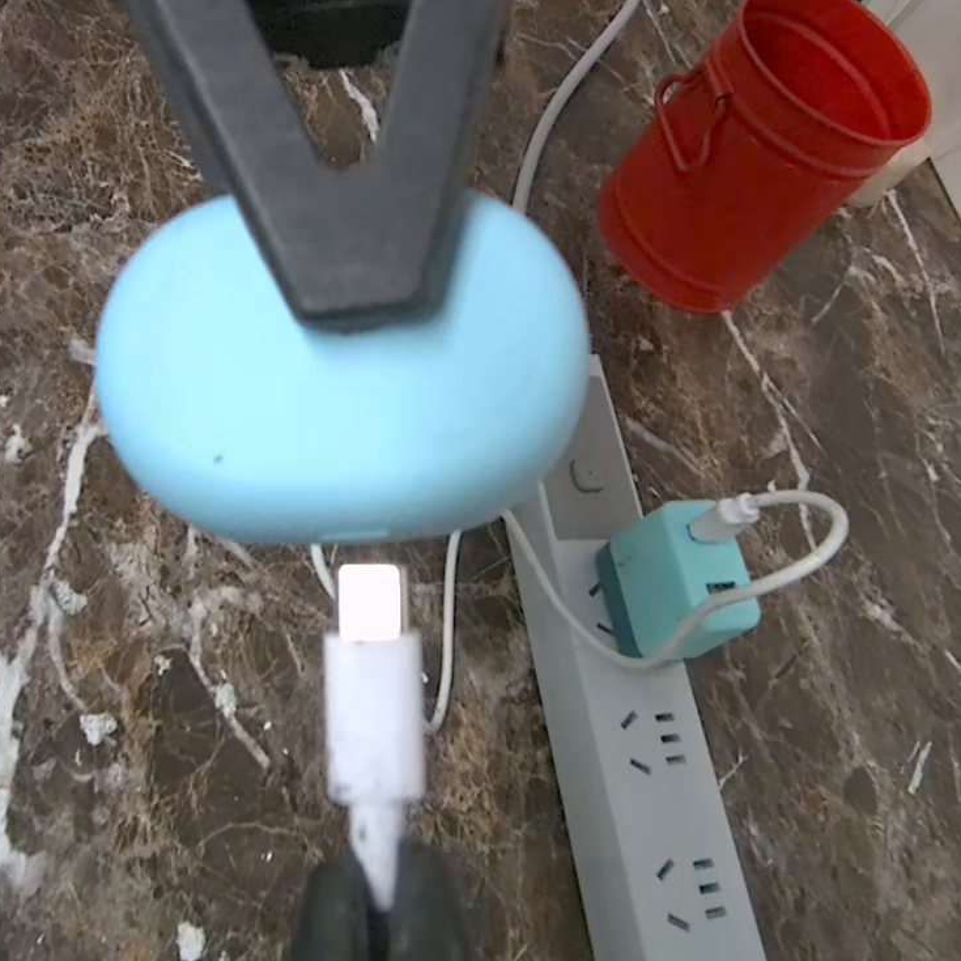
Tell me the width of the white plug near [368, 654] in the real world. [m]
around 0.010 metres
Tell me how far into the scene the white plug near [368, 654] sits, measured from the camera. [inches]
around 3.8 inches
